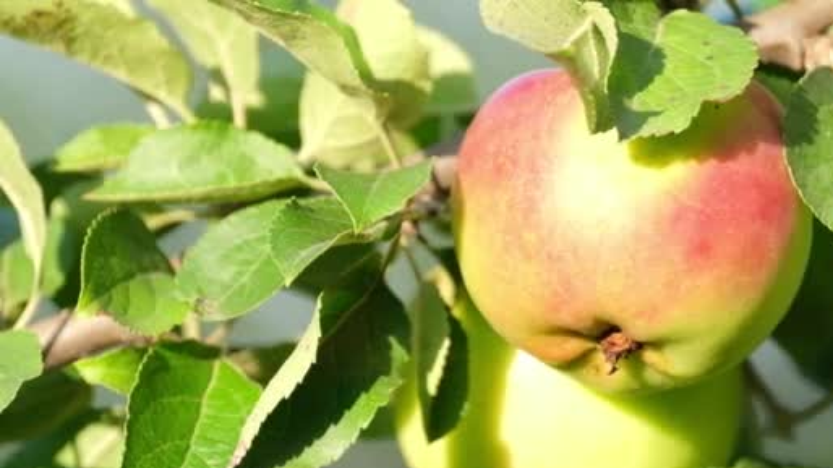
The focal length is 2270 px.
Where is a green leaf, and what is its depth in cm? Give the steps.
Pixel: (201, 167)
Edges: (86, 196), (294, 159)
Apparent size = sqrt((294 - 86)^2 + (196 - 159)^2) = 211 px
Actual size ≈ 5.1 cm
Depth = focal length * actual size / apparent size = 2270 * 5.1 / 211 = 54.9 cm
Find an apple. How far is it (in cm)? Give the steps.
Pixel: (627, 235)
Edges: (452, 199), (803, 268)
Apparent size = sqrt((803 - 452)^2 + (268 - 199)^2) = 358 px
Actual size ≈ 7.9 cm
Depth = focal length * actual size / apparent size = 2270 * 7.9 / 358 = 50.1 cm
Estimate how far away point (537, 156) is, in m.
0.504
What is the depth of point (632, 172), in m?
0.495
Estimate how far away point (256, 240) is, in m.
0.528
